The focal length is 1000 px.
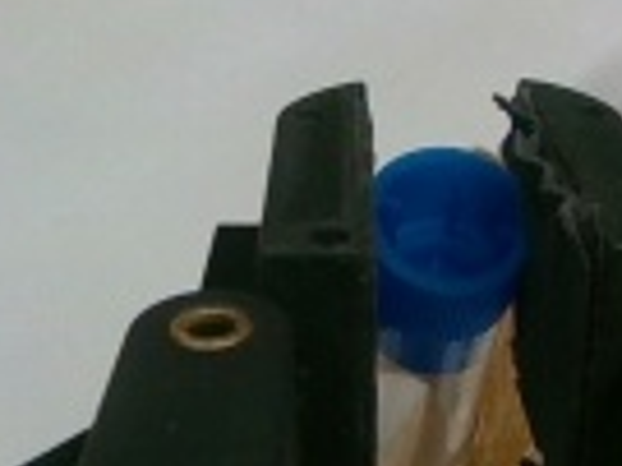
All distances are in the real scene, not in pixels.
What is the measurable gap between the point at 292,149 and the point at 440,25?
0.767 feet

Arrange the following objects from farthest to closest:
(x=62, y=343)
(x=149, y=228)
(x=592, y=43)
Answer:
(x=592, y=43)
(x=149, y=228)
(x=62, y=343)

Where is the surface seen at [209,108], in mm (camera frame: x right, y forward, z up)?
(-29, 289, 36)

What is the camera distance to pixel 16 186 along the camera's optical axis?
0.269 m

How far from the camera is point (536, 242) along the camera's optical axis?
8.6cm

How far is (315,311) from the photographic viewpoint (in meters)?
0.078

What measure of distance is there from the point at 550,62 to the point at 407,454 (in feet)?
0.736

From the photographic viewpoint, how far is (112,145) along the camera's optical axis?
27.9cm

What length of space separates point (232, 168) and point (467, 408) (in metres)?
0.181

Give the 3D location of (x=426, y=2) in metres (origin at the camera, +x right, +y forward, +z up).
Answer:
(0.038, 0.322, 0.076)

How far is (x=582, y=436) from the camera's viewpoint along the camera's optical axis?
0.264 feet

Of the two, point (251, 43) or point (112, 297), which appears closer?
point (112, 297)

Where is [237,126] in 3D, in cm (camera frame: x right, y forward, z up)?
(-2.1, 28.3, 3.0)

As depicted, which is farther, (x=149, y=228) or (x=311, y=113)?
(x=149, y=228)

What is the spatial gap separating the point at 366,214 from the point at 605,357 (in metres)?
0.022

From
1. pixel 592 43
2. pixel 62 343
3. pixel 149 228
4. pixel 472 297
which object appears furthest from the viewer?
pixel 592 43

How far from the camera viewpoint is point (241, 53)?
30.5 cm

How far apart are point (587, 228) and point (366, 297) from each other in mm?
18

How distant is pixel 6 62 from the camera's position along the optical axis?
30.5 cm

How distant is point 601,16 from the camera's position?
0.315 m

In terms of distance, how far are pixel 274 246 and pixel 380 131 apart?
0.208 metres

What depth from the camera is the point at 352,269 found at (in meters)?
0.076

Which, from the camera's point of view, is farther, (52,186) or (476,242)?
(52,186)
